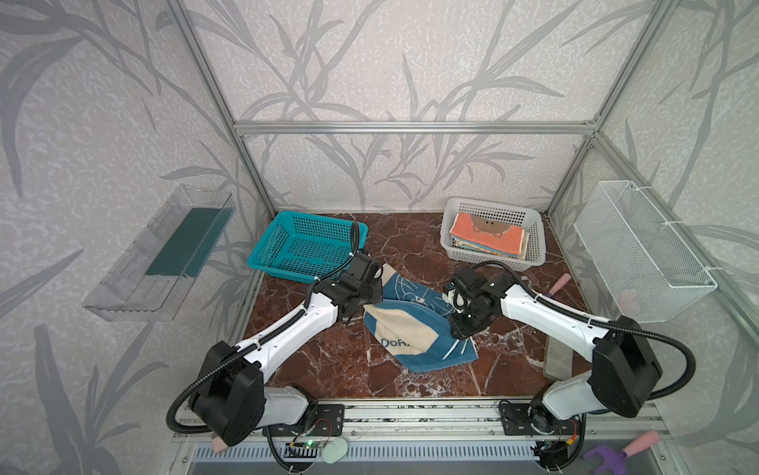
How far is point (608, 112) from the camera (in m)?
0.92
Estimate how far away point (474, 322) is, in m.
0.72
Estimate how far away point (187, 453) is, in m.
0.72
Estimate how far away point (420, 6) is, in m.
0.74
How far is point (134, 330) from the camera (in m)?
0.64
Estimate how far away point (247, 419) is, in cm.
43.1
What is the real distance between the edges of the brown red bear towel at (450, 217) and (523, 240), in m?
0.28
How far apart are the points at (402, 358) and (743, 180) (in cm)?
86.7
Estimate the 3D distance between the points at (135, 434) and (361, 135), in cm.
98.3
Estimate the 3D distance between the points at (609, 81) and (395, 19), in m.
0.66
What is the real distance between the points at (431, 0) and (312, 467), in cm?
118.5
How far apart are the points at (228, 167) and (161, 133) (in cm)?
27.8
